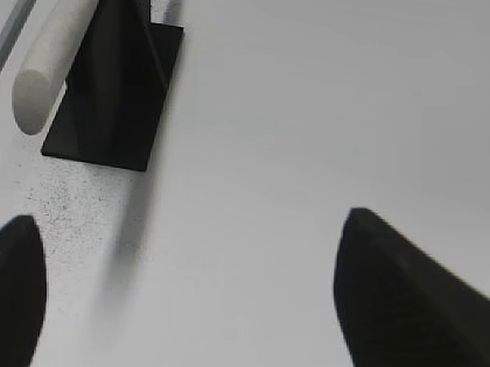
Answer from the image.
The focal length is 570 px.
What is the lateral distance, with direction, from the gripper tips to the stand @ (111, 79) in inches? Just the number. Use signs: + is right.
=> -2.1
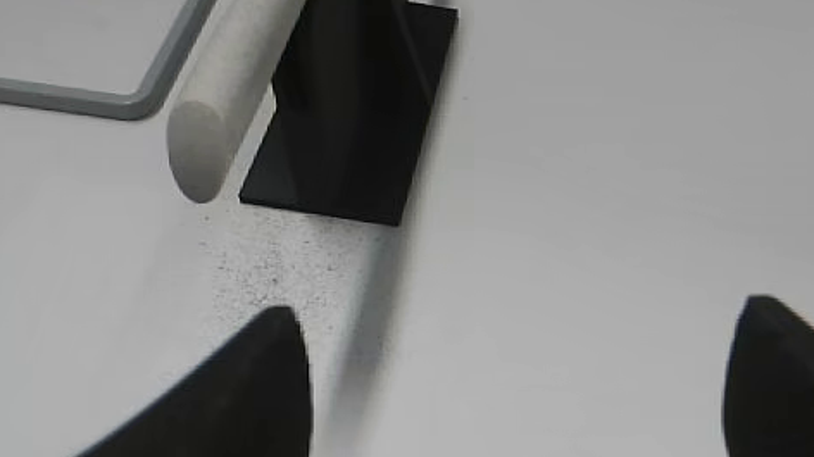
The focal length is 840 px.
What is the lateral distance, with direction, from the gripper tips to the black knife stand @ (356, 69) in inches? Just the number. Positive means right.
=> -2.9
